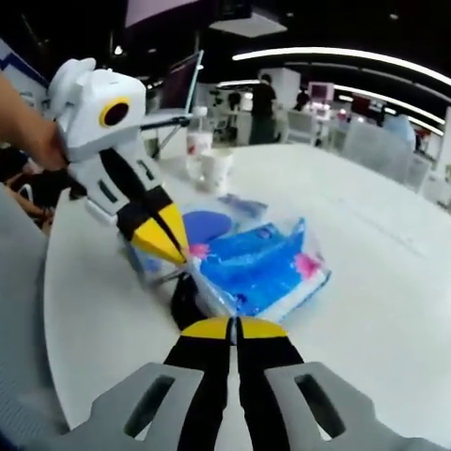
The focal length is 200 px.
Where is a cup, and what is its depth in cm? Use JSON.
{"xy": [216, 160], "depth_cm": 37.0}
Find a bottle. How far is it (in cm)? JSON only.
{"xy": [199, 132], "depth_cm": 41.2}
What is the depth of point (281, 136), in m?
3.393
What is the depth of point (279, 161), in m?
0.653
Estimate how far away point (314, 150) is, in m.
0.898
